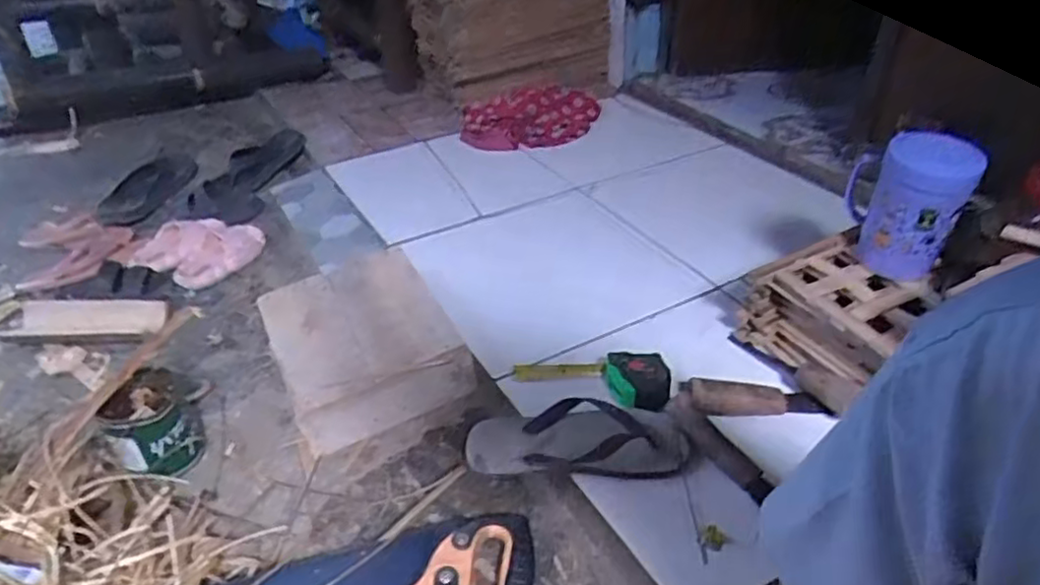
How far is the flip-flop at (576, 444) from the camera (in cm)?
80.7
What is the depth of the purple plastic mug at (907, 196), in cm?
86.0
